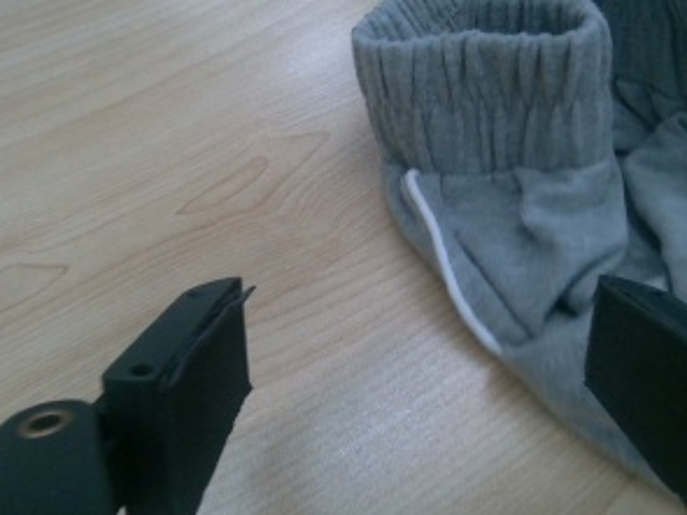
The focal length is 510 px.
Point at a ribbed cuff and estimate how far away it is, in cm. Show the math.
Location: (485, 73)
Edge pixels: (362, 87), (606, 87)
Size in the image = 606 - 362 = 244 px
Real size: about 7.2 cm
Distance = focal length * real size / size in the image = 510 * 7.2 / 244 = 15.0 cm
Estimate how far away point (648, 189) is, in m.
0.163
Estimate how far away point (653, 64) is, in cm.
16.9
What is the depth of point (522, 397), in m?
0.139
